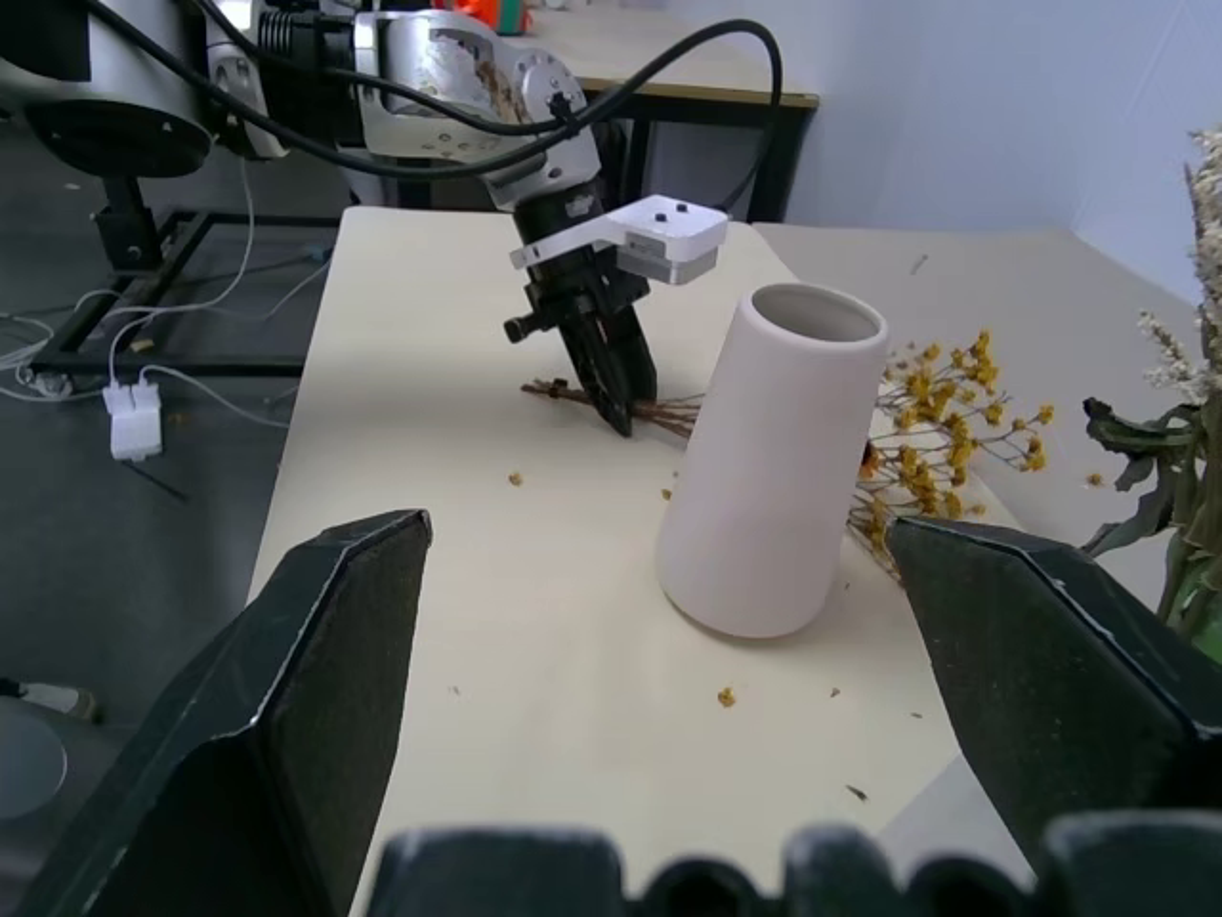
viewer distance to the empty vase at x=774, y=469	11 in
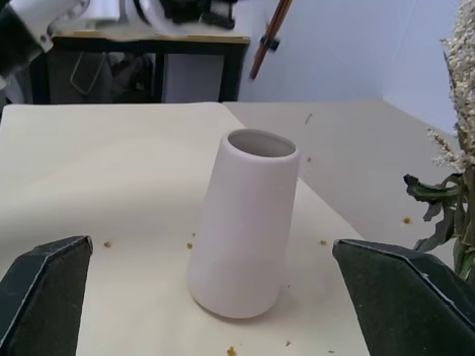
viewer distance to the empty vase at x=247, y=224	11 in
